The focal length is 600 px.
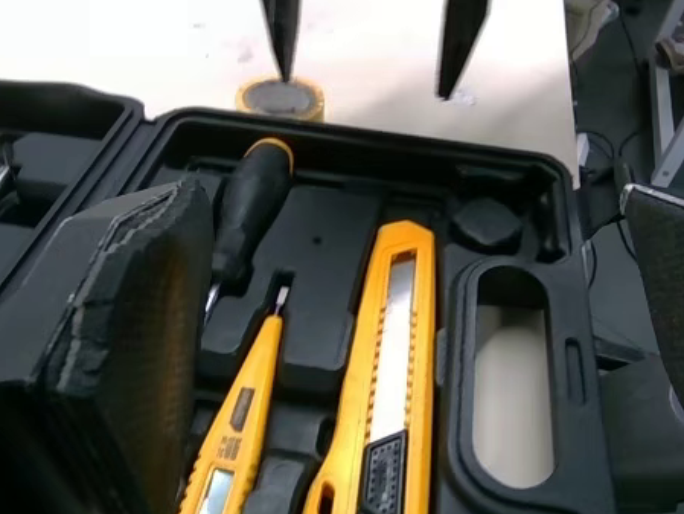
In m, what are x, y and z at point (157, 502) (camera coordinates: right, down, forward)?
(-0.022, 0.029, 0.073)

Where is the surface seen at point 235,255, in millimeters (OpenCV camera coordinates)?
(-40, -1, 232)

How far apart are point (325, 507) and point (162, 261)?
0.423ft

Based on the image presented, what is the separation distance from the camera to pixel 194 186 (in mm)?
94

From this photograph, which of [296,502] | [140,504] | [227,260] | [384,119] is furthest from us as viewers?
[384,119]

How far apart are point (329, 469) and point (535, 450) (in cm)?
6.8

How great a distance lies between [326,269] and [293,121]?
0.084 metres

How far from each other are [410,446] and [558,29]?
14.97 inches

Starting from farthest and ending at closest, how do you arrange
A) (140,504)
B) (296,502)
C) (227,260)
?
(227,260)
(296,502)
(140,504)

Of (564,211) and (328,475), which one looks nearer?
(328,475)

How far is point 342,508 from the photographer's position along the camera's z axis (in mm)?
171

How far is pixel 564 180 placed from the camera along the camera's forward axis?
25.4 cm

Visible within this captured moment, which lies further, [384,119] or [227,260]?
[384,119]

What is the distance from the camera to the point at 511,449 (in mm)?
197

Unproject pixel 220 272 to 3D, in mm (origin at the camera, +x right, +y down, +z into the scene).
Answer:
(-45, 6, 227)

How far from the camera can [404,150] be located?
0.890 ft

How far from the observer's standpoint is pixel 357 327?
215 mm

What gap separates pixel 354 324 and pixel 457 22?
16.0cm

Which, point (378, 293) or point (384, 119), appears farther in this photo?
point (384, 119)

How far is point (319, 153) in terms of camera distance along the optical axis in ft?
0.924

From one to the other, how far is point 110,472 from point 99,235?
26 millimetres

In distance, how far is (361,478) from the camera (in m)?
0.178

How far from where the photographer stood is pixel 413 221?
0.264 meters
